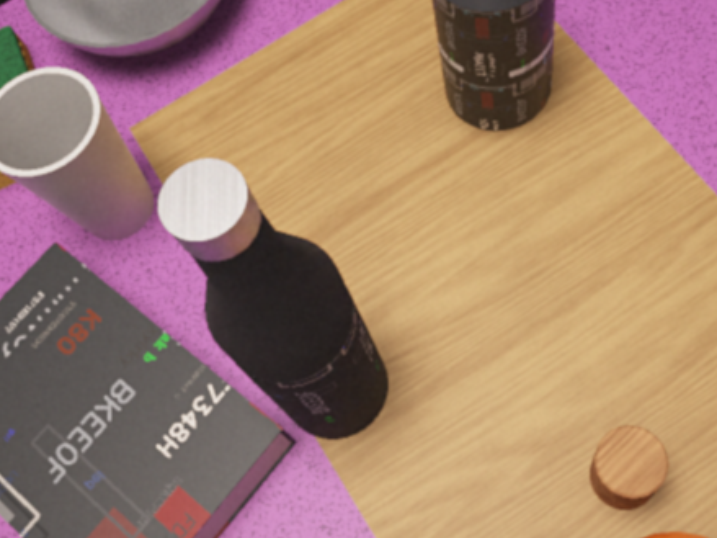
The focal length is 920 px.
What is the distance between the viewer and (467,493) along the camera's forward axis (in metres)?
0.479

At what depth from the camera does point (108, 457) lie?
48.6 centimetres

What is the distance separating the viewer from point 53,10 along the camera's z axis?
2.032 ft

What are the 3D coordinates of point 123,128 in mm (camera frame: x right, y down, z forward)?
(-154, -92, 607)

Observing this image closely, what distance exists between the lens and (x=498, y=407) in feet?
1.617

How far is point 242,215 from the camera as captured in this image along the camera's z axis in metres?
0.300

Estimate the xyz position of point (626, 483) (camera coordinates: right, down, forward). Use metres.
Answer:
(0.125, 0.100, 0.425)

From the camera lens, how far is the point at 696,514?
1.494ft

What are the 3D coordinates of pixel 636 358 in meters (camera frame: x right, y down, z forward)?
(0.150, 0.049, 0.490)

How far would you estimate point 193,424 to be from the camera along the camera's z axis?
1.592ft

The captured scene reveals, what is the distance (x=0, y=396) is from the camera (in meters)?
0.510

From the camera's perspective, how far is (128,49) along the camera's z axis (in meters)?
0.580
